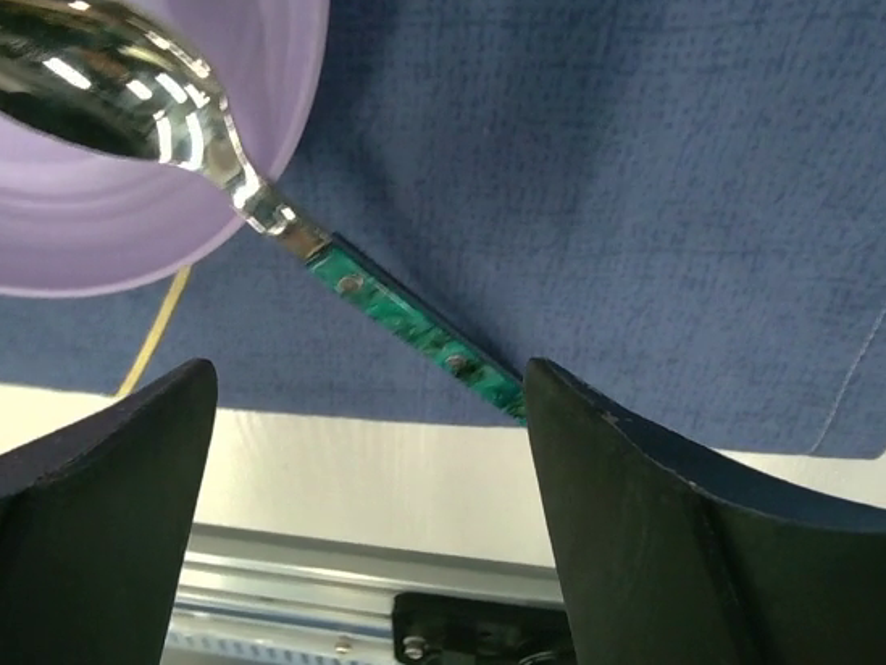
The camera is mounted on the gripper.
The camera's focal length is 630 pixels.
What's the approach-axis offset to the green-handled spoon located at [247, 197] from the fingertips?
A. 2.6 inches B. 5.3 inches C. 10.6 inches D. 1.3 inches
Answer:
D
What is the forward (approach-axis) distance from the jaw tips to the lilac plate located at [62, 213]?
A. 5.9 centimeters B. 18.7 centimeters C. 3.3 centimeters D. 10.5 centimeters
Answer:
A
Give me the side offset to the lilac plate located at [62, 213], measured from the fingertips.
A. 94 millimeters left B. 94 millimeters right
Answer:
A
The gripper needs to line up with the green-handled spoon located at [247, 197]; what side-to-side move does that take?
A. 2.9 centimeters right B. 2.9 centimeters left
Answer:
B
